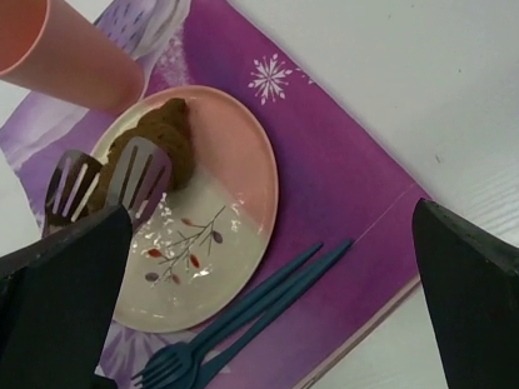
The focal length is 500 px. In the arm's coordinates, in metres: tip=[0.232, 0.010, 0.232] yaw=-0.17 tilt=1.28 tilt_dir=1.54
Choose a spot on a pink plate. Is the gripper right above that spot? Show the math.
Pink plate: at (200, 248)
Going straight down, the gripper lands at: (414, 282)
Offset right in the picture: about -0.163 m
Offset up in the picture: about 0.036 m
Picture right, in the arm's axes = (cos(yaw), sin(yaw)) = (cos(-0.17), sin(-0.17)) = (0.986, -0.169)
Picture up, in the arm's axes = (-sin(yaw), cos(yaw)) = (0.169, 0.986)
Move = offset right * picture right + offset up * picture up = -0.163 * (0.986, -0.169) + 0.036 * (0.169, 0.986) = (-0.155, 0.063) m
Goal = tip + move = (0.232, 0.010) + (-0.155, 0.063) = (0.077, 0.073) m
Length of the move = sqrt((-0.155)^2 + 0.063^2) = 0.167 m
Lined up (within 0.02 m)? 0.167 >= 0.02, so no
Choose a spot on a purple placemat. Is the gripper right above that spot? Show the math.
Purple placemat: at (342, 188)
Going straight down, the gripper lands at: (414, 282)
Offset right in the picture: about -0.044 m
Offset up in the picture: about 0.069 m
Picture right, in the arm's axes = (cos(yaw), sin(yaw)) = (cos(-0.17), sin(-0.17)) = (0.986, -0.169)
Picture up, in the arm's axes = (-sin(yaw), cos(yaw)) = (0.169, 0.986)
Move = offset right * picture right + offset up * picture up = -0.044 * (0.986, -0.169) + 0.069 * (0.169, 0.986) = (-0.032, 0.075) m
Goal = tip + move = (0.232, 0.010) + (-0.032, 0.075) = (0.200, 0.085) m
Length of the move = sqrt((-0.032)^2 + 0.075^2) = 0.082 m
Lined up (within 0.02 m)? 0.082 >= 0.02, so no
